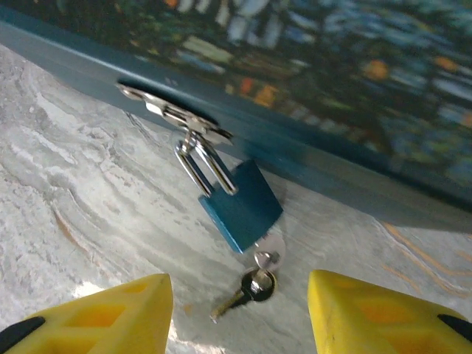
[request] The padlock seen at (240, 204) closer than 2.6 inches to the fingertips?
[reply] Yes.
